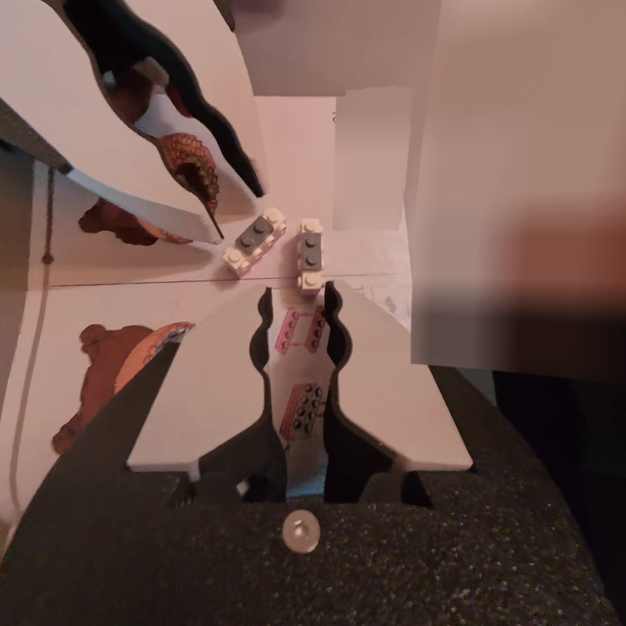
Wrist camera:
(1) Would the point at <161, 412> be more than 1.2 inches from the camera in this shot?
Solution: Yep
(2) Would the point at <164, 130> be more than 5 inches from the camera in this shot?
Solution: Yep
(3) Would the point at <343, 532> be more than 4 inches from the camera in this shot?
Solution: Nope
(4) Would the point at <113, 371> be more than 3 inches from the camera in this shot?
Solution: Yep
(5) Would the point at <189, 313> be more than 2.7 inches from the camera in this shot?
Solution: Yep
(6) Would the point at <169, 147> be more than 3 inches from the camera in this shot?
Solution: Yep
